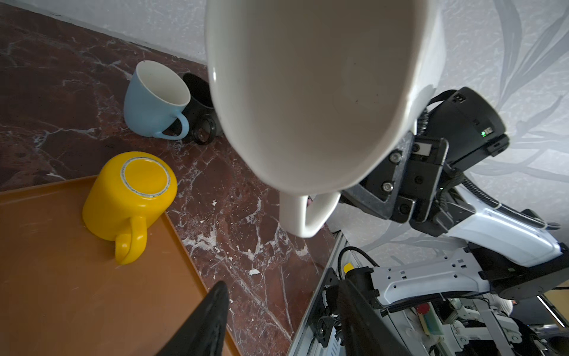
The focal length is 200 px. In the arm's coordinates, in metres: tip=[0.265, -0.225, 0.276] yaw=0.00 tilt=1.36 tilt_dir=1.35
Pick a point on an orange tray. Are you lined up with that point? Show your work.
Orange tray: at (80, 304)
Going straight down, the gripper lands at: (112, 354)
Gap right in the picture: about -0.052 m
Gap up in the picture: about 0.037 m
Picture right, in the arm's axes = (cos(yaw), sin(yaw)) = (cos(0.00), sin(0.00)) = (1.000, 0.000)
Picture up, in the arm's axes = (-sin(yaw), cos(yaw)) = (0.000, 1.000)
Move = gap right * picture right + gap up * picture up = -0.052 * (1.000, 0.000) + 0.037 * (0.000, 1.000) = (-0.052, 0.037) m
New position = tip + move = (0.265, -0.225) + (-0.052, 0.037) = (0.213, -0.188) m
Distance to move = sqrt((-0.052)^2 + 0.037^2) = 0.064 m
Lined up (within 0.02 m)? 0.064 >= 0.02, so no
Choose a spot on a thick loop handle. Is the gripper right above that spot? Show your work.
Thick loop handle: at (307, 225)
Going straight down, the gripper lands at: (112, 354)
Gap right in the picture: about -0.002 m
Gap up in the picture: about 0.025 m
Picture right, in the arm's axes = (cos(yaw), sin(yaw)) = (cos(0.00), sin(0.00)) = (1.000, 0.000)
Picture up, in the arm's axes = (-sin(yaw), cos(yaw)) = (0.000, 1.000)
Move = gap right * picture right + gap up * picture up = -0.002 * (1.000, 0.000) + 0.025 * (0.000, 1.000) = (-0.002, 0.025) m
New position = tip + move = (0.265, -0.225) + (-0.002, 0.025) = (0.263, -0.200) m
Distance to move = sqrt((-0.002)^2 + 0.025^2) = 0.025 m
Lined up (within 0.02 m)? 0.025 >= 0.02, so no
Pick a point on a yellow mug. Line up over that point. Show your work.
Yellow mug: at (135, 187)
Going straight down, the gripper lands at: (112, 354)
Gap right in the picture: about -0.071 m (as if seen from straight overhead; perspective puts the point's pixel right of the landing spot)
Gap up in the picture: about 0.125 m
Picture right, in the arm's axes = (cos(yaw), sin(yaw)) = (cos(0.00), sin(0.00)) = (1.000, 0.000)
Picture up, in the arm's axes = (-sin(yaw), cos(yaw)) = (0.000, 1.000)
Move = gap right * picture right + gap up * picture up = -0.071 * (1.000, 0.000) + 0.125 * (0.000, 1.000) = (-0.071, 0.125) m
New position = tip + move = (0.265, -0.225) + (-0.071, 0.125) = (0.194, -0.100) m
Distance to move = sqrt((-0.071)^2 + 0.125^2) = 0.144 m
Already lined up (within 0.02 m)? 0.144 >= 0.02, so no
